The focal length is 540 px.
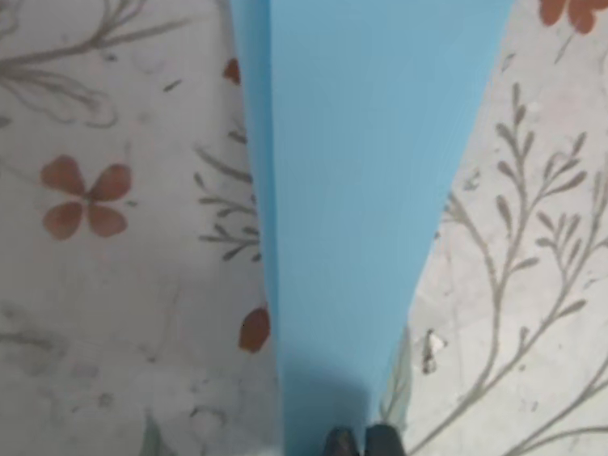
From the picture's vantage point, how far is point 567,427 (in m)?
0.124

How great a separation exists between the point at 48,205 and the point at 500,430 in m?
0.099

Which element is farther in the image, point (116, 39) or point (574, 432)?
point (574, 432)

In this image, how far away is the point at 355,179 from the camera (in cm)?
9.6

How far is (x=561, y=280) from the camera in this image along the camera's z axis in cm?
11.1

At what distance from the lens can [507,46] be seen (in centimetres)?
9.3

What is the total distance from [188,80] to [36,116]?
2.3cm

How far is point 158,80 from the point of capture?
8.7 centimetres

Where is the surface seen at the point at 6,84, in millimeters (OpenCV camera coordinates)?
(-44, -20, 85)

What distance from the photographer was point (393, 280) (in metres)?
0.104

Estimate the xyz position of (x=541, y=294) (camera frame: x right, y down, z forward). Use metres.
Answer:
(0.050, 0.013, 0.112)

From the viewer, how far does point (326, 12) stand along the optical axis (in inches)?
3.41

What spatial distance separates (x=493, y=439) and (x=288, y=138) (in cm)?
7.8

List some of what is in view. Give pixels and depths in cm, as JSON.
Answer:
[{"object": "light-blue paper", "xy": [359, 4], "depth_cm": 8.7}]

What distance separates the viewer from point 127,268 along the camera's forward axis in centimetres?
9.7

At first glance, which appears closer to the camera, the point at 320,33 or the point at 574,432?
the point at 320,33

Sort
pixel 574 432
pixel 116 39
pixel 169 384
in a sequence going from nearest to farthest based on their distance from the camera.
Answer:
pixel 116 39
pixel 169 384
pixel 574 432

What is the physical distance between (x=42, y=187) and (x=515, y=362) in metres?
0.095
